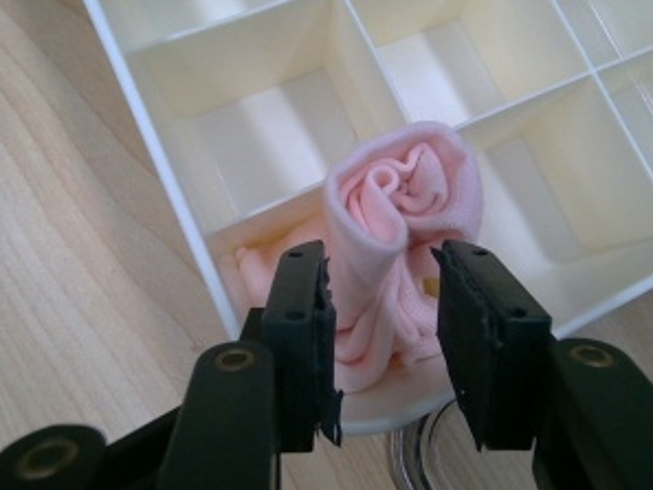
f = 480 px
Q: In this image, is the rolled pink cloth near (405,192) over 0.057 m away from the camera? Write 1 for yes and 0 for no.
A: 1
Q: Which one is closer to the lens, the surface at (423,29) or the surface at (194,80), in this image?
A: surface at (194,80)
Q: Checking: how far is the rolled pink cloth near (405,192) from the surface at (293,324), in m? A rough figure will do.
A: 0.07
Q: What's the depth of the surface at (47,286) in this frame, in m? A rough figure will do.
A: 0.17
